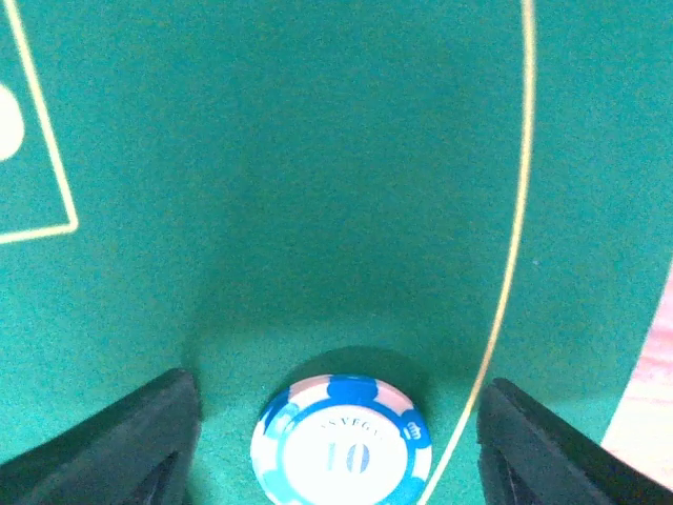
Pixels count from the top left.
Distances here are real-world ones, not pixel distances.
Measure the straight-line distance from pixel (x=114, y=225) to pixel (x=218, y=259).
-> 0.023 m
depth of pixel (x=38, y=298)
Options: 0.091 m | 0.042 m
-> 0.091 m
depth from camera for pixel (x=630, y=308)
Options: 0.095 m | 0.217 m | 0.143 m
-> 0.095 m
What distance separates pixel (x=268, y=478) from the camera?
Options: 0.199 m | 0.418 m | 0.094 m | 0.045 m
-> 0.094 m
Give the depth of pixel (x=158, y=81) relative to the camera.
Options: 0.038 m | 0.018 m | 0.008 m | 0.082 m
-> 0.082 m
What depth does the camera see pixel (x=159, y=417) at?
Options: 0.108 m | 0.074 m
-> 0.074 m
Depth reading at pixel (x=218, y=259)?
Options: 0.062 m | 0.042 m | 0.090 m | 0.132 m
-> 0.090 m
